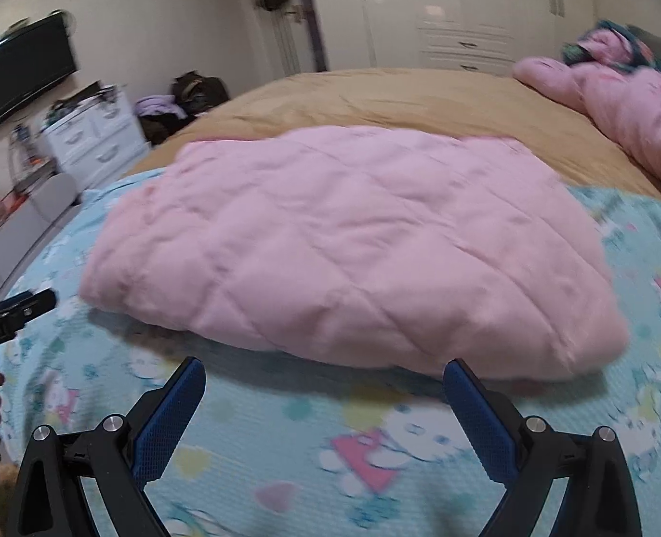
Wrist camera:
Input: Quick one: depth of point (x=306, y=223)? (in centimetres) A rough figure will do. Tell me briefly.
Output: Measured from the camera, point (x=306, y=223) is 22 cm away.
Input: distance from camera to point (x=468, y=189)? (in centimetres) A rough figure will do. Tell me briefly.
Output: Point (x=468, y=189) lies at roughly 22 cm from the camera.
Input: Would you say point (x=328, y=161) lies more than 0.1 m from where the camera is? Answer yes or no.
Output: yes
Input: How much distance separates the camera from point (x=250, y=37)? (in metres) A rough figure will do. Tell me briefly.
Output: The estimated depth of point (x=250, y=37) from the camera is 2.46 m.
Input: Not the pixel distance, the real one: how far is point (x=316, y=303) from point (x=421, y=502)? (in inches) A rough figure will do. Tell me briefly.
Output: distance from point (x=316, y=303) to point (x=421, y=502) is roughly 6 in
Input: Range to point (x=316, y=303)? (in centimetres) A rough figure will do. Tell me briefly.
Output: The range from the camera to point (x=316, y=303) is 18 cm.
